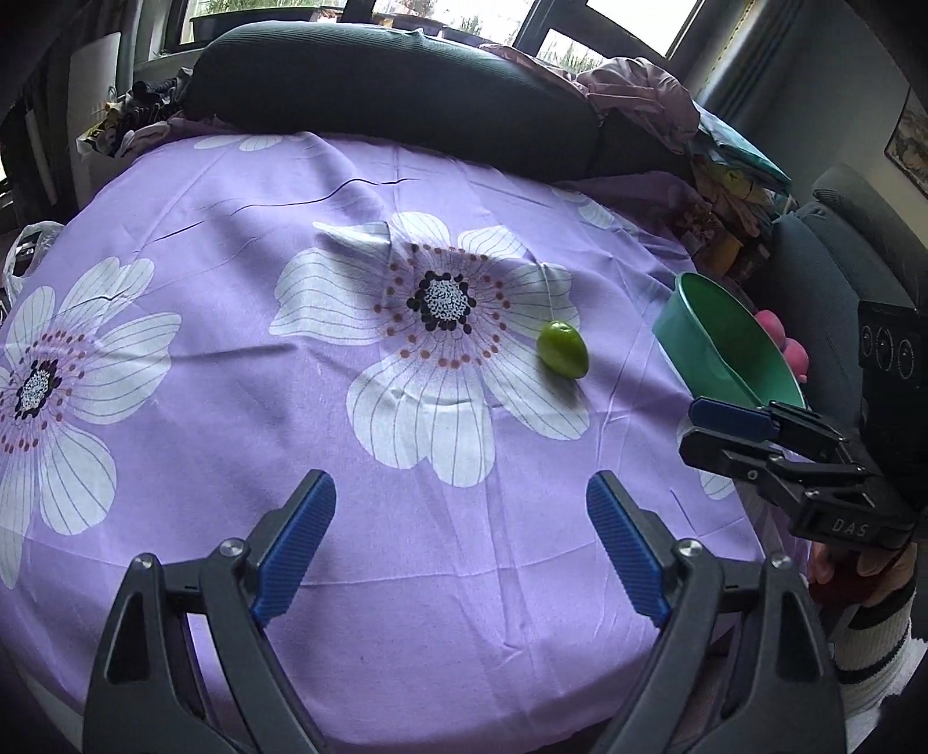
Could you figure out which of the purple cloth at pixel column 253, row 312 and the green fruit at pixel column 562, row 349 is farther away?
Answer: green fruit
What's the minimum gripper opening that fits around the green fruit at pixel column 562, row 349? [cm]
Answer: 4.4
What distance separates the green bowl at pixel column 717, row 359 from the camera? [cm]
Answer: 21.8
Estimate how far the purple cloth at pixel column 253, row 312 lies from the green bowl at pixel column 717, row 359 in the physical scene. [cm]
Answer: 31.5
